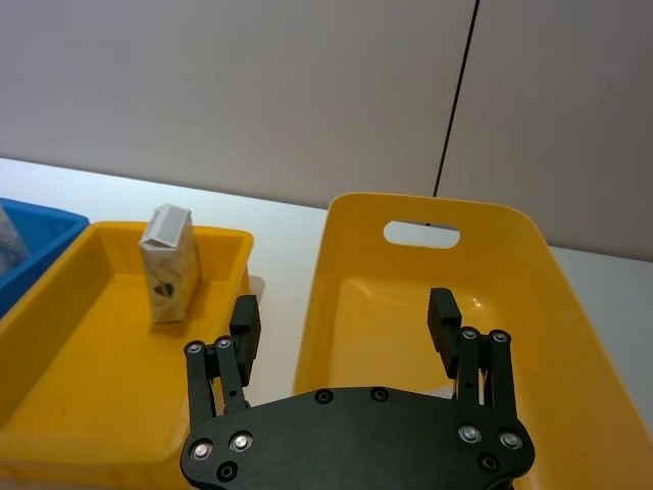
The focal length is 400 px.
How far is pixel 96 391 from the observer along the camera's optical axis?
0.345 m

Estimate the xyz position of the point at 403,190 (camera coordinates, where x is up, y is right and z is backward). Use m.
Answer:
(0.077, 0.107, -0.572)

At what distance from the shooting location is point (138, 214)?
0.564 meters

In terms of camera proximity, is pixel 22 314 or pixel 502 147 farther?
pixel 502 147

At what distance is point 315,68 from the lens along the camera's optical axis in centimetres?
49.3

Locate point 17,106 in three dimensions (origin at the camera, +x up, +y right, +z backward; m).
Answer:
(0.213, -0.479, -0.612)

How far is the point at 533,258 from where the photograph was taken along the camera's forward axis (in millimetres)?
381

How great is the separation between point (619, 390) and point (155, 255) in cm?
36.3

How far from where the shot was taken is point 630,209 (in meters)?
0.522

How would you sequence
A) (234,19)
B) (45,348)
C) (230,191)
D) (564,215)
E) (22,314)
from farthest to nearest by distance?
(230,191) → (564,215) → (234,19) → (45,348) → (22,314)

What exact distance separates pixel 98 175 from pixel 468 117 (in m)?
0.565

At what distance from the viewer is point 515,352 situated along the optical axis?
15.30 inches

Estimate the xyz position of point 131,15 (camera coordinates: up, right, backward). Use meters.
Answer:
(0.286, -0.247, -0.496)

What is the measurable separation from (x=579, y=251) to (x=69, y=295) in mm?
633

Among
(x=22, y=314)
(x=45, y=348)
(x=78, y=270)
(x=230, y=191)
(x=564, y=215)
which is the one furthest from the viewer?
(x=230, y=191)

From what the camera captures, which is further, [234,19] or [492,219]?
[234,19]

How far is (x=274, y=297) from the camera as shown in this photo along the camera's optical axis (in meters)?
0.458

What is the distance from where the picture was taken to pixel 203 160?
1.988ft

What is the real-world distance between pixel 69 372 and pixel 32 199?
1.134 feet

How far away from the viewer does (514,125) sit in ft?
1.601

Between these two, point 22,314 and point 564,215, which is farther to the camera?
point 564,215

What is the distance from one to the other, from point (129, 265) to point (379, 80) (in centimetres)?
36.7

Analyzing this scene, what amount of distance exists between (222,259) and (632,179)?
0.509 metres
